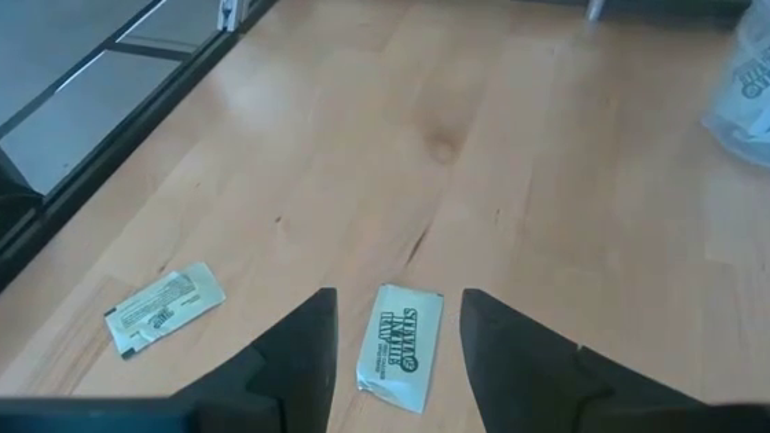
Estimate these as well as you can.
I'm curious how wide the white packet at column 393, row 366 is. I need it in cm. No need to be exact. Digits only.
3
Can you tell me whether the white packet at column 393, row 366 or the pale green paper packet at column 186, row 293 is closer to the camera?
white packet
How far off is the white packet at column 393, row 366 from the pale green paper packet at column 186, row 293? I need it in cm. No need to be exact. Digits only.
13
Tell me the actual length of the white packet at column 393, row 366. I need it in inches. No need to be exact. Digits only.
2
